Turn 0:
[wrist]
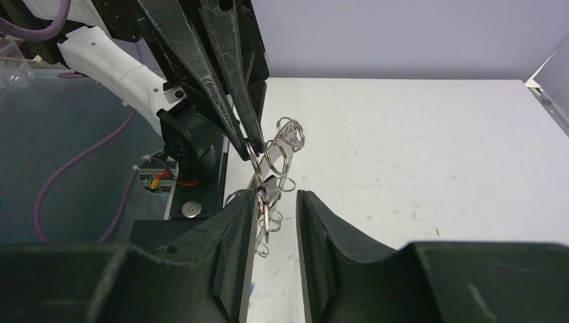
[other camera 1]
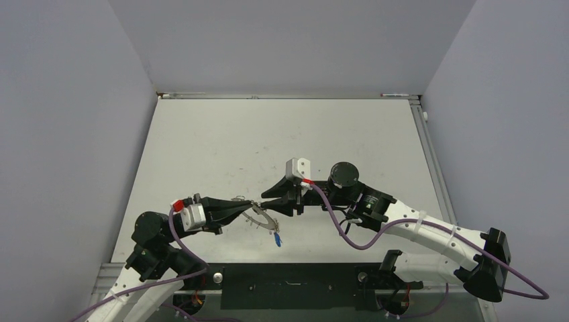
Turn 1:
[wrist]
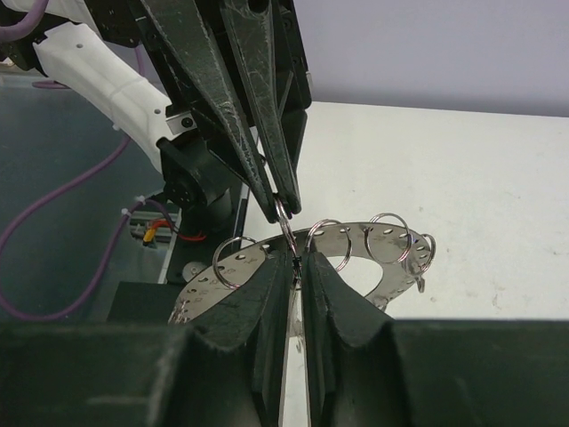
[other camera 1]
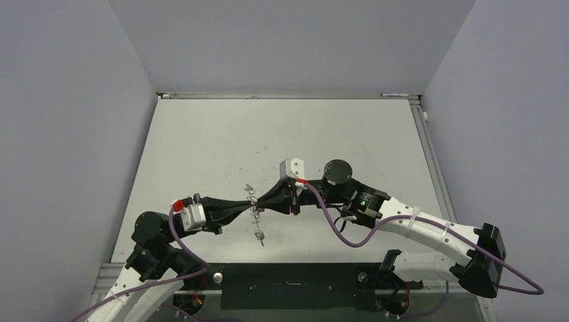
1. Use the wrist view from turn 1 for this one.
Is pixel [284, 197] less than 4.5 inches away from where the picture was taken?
No
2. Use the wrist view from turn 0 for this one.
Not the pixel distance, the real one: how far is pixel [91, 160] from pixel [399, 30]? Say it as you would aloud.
Twenty-six inches
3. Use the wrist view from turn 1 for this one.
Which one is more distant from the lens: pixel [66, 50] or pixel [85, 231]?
Pixel [85, 231]
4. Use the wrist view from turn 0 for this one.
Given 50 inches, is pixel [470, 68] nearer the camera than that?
Yes
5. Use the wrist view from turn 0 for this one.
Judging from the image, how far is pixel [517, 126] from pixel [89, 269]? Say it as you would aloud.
Thirty-one inches
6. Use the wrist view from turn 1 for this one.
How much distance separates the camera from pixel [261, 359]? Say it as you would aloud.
Three inches
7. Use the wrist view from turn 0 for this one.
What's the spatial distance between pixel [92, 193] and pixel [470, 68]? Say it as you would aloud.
Thirty-four inches
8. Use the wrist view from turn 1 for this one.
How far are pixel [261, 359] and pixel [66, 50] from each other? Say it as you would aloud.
Eighteen inches
